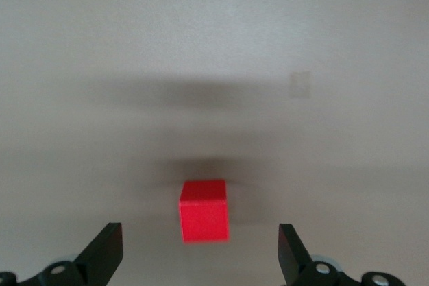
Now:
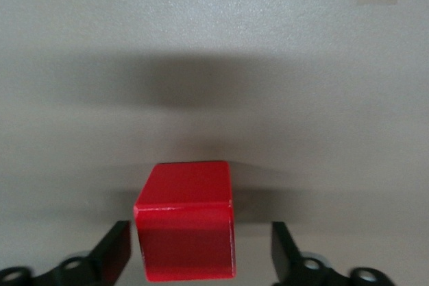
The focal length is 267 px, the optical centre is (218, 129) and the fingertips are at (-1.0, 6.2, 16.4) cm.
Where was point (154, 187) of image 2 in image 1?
[187, 192]
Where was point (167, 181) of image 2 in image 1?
[193, 189]
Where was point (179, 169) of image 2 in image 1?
[198, 182]
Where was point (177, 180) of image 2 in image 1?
[198, 188]
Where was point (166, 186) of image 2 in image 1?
[192, 192]
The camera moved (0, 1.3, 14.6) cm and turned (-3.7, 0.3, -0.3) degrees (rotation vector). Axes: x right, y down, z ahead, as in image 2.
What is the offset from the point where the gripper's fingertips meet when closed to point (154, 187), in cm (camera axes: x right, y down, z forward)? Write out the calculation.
In image 1: (187, 192)
Lens distortion: small
Corrected for the turn = (187, 192) rotated by (3.7, -0.3, 0.3) degrees = (186, 174)
Disparity in x = 186 - 154 = 32 px
Pixels from centre = 186 - 218 = -32 px
Depth = (focal length * move right - pixels from centre * move ahead) / disparity = (267 * 0 - (-32) * 14.6) / 32 = (0 - (-467.2)) / 32 = 467.2 / 32 = 14.6 cm
Right of the camera = (x - centre x) * depth / focal length = (154 - 218) * 14.6 / 267 = -3.5 cm
Down from the camera = (y - centre y) * depth / focal length = (187 - 129) * 14.6 / 267 = 3.2 cm
From the fingertips = (right, down, depth) - fingertips = (-3.5, 3.2, 14.6) - (-1.0, 6.2, 16.4) = (-2.5, -3.0, -1.8) cm
Between the fingers? no
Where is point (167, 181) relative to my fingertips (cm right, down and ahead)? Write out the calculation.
In image 1: (193, 189)
Lens distortion: small
Corrected for the turn = (193, 189) rotated by (3.7, -0.3, 0.3) degrees = (192, 171)
Disparity in x = 192 - 167 = 25 px
Pixels from centre = 192 - 218 = -26 px
Depth = (focal length * move right - pixels from centre * move ahead) / disparity = (267 * 0 - (-26) * 14.6) / 25 = (0 - (-379.6)) / 25 = 379.6 / 25 = 15.2 cm
Right of the camera = (x - centre x) * depth / focal length = (167 - 218) * 15.2 / 267 = -2.9 cm
Down from the camera = (y - centre y) * depth / focal length = (181 - 129) * 15.2 / 267 = 3.0 cm
From the fingertips = (right, down, depth) - fingertips = (-2.9, 3.0, 15.2) - (-1.0, 6.2, 16.4) = (-1.9, -3.2, -1.2) cm
Between the fingers? no
